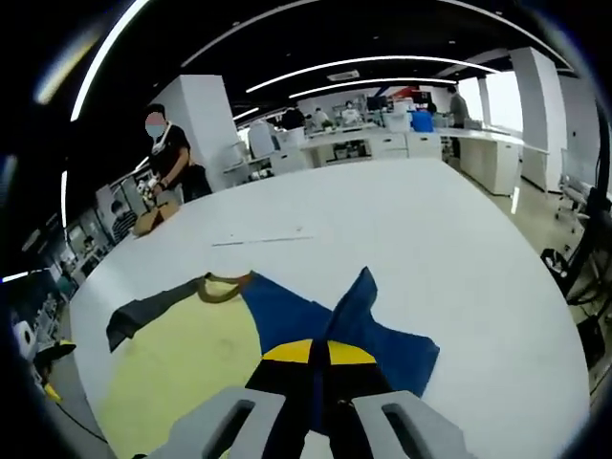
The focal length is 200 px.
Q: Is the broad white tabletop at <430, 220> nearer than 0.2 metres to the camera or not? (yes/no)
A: No.
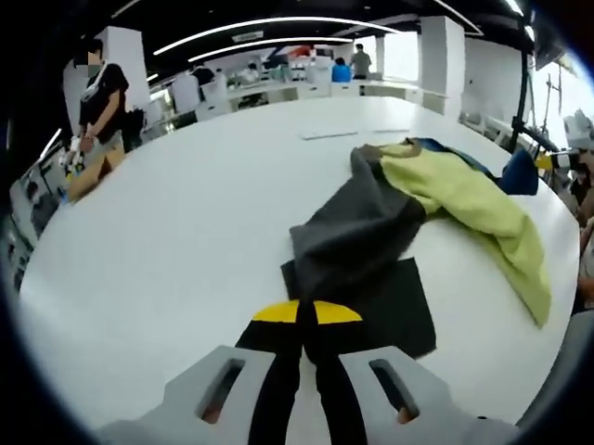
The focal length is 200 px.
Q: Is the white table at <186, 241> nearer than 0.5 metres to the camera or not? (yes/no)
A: Yes.
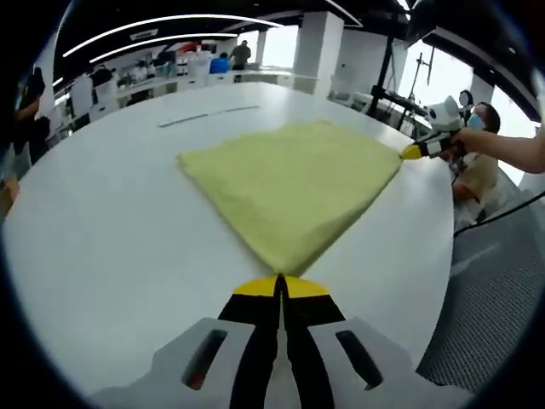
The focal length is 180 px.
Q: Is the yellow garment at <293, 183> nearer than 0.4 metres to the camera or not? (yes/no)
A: Yes.
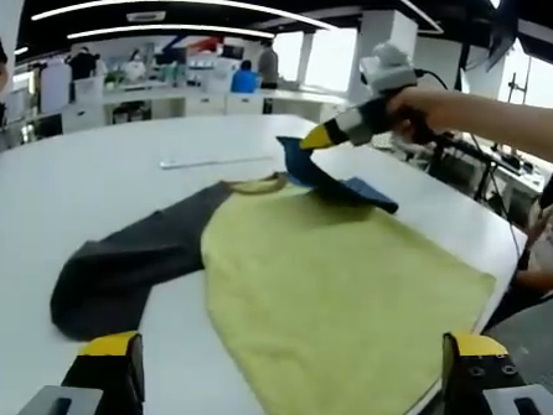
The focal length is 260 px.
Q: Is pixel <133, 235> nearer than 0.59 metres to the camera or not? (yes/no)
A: Yes.
